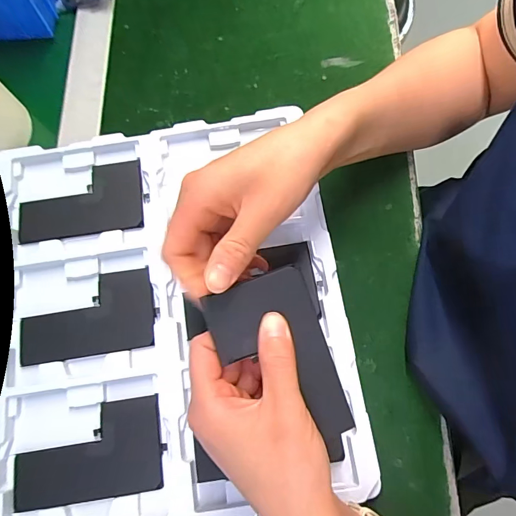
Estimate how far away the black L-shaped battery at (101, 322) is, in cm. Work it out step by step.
Endpoints: (19, 329), (154, 308)
True size ≈ 11.0 cm
Size in pixels = √((154 - 19)² + (329 - 308)²) = 137 px
Focal length ≈ 390 px
Distance from the camera = focal length · true size / size in pixels = 390 · 11.0 / 137 = 31.3 cm
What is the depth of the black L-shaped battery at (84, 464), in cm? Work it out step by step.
Endpoints: (14, 466), (161, 442)
True size ≈ 11.0 cm
Size in pixels = √((161 - 14)² + (466 - 442)²) = 149 px
Distance from the camera = focal length · true size / size in pixels = 390 · 11.0 / 149 = 28.8 cm
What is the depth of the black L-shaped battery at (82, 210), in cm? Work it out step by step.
Endpoints: (19, 211), (142, 193)
True size ≈ 10.9 cm
Size in pixels = √((142 - 19)² + (211 - 193)²) = 124 px
Distance from the camera = focal length · true size / size in pixels = 390 · 10.9 / 124 = 34.3 cm
